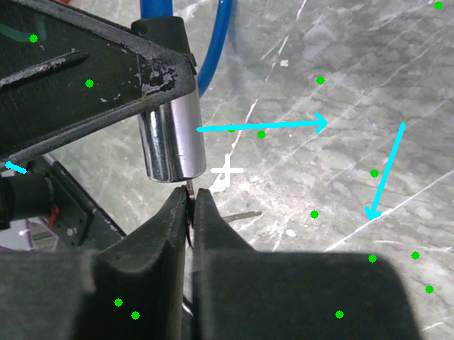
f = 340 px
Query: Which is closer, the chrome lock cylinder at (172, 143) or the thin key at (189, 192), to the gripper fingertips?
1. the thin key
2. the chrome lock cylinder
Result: 1.
